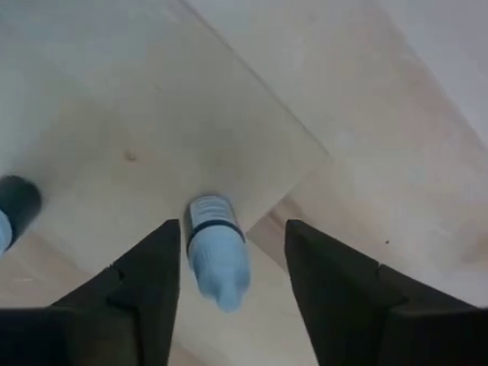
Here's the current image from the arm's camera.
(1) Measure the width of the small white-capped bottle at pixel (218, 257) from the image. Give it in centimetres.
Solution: 1.7 cm.
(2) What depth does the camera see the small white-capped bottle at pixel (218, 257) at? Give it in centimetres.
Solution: 9.8 cm.
